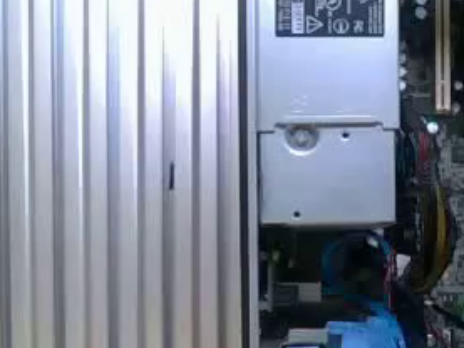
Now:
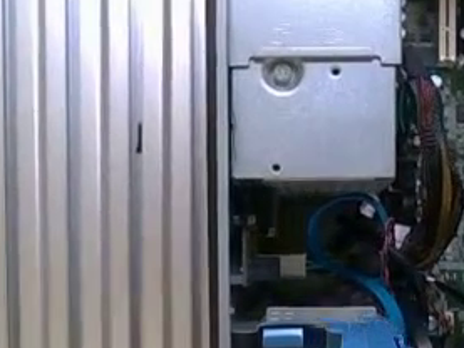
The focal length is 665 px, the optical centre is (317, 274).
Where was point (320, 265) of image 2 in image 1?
[333, 291]
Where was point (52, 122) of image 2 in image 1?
[95, 163]
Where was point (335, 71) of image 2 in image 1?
[345, 134]
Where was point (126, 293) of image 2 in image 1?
[160, 314]
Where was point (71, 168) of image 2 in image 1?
[111, 203]
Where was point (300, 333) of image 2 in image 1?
out of view
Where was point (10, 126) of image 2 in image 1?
[58, 167]
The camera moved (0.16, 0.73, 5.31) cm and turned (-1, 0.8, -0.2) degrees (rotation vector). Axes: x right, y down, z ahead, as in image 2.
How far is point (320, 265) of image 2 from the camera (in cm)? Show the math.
Match in image 1: (333, 291)
Lens distortion: small
With the camera's turn undone = (333, 291) rotated by (1, -0.8, 0.2) degrees = (324, 279)
Shift in y = 279 - 265 = 14 px
Pixels from centre = 279 - 274 = 5 px
Depth = (focal length * move down - pixels from centre * move ahead) / shift = (665 * 0.73 - 5 * 5.31) / 14 = (485.45 - 26.55) / 14 = 458.9 / 14 = 32.8 cm
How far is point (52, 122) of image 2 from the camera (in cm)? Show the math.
Match in image 1: (95, 163)
Lens distortion: small
With the camera's turn undone = (95, 163) rotated by (1, -0.8, 0.2) degrees = (84, 150)
Shift in x = 84 - 52 = 32 px
Pixels from centre = 84 - 317 = -233 px
Depth = (focal length * move right - pixels from centre * move ahead) / shift = (665 * 0.16 - (-233) * 5.31) / 32 = (106.4 - (-1237.23)) / 32 = 1343.63 / 32 = 42.0 cm
